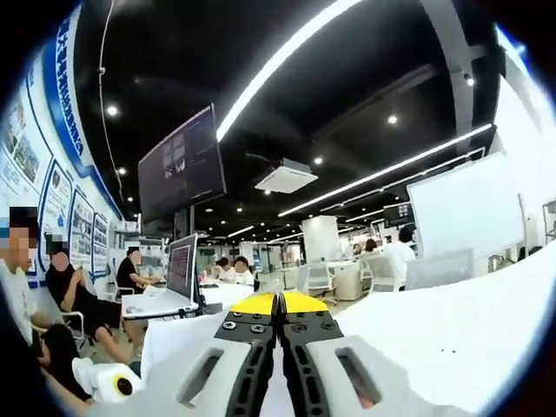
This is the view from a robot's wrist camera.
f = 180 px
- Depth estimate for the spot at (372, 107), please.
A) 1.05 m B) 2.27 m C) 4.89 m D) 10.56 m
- B
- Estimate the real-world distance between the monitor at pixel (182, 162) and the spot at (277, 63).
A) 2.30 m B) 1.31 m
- B
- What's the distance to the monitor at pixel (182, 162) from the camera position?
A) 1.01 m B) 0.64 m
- B
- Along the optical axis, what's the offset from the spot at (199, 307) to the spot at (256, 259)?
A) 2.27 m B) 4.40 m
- B
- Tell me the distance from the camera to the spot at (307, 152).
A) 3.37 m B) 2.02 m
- A
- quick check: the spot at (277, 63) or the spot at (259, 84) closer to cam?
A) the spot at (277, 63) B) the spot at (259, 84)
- A
